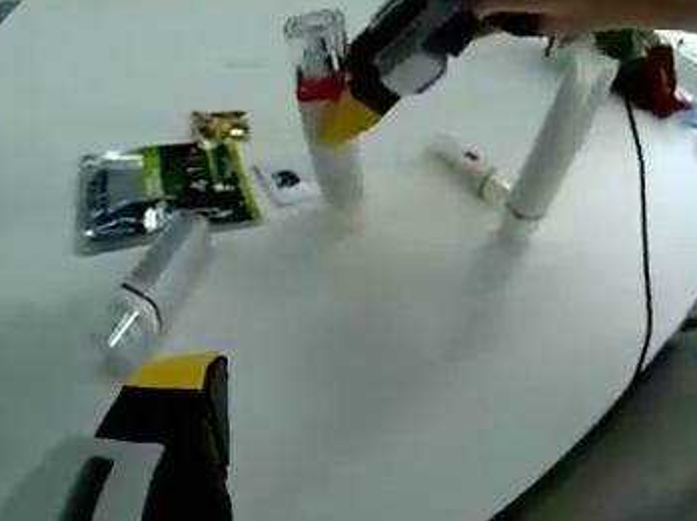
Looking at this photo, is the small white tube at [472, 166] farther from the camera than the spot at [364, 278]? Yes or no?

Yes

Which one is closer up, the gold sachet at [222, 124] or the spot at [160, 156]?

The spot at [160, 156]

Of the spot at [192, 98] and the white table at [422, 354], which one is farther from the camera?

The spot at [192, 98]

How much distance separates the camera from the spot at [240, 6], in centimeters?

Approx. 73.6 centimeters

